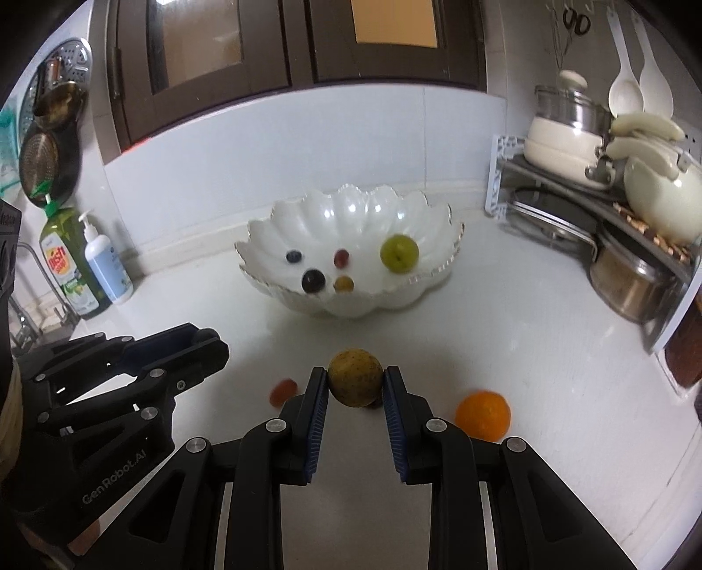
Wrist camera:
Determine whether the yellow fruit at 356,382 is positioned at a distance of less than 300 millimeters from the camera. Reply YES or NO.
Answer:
YES
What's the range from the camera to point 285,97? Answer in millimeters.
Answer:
The camera is 319 millimeters from point 285,97.
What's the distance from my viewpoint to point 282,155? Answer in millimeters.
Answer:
It's roughly 383 millimeters from the lens.
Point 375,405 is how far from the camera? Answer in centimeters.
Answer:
The depth is 21.1 centimeters.
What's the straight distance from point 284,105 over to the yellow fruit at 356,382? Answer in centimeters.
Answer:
Just about 41.5 centimeters.
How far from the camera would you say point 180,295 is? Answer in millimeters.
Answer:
362 millimeters.
